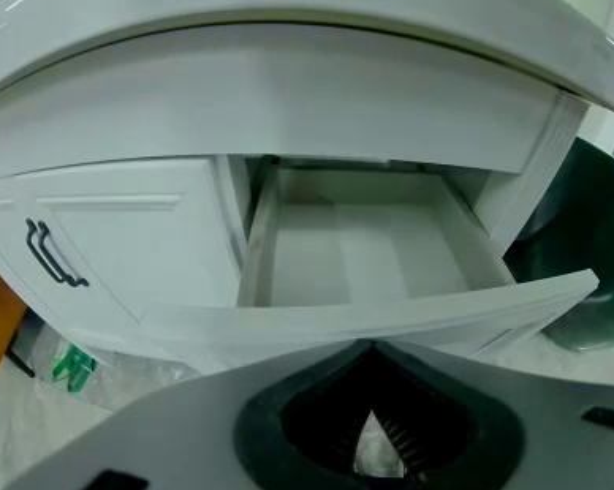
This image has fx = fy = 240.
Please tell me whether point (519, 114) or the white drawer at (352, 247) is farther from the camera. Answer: white drawer at (352, 247)
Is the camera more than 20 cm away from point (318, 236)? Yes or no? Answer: Yes.
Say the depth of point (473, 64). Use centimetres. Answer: 11.2
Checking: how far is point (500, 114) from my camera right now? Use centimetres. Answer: 13.5
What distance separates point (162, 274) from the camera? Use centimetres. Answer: 29.6
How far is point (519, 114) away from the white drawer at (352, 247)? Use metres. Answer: 0.233
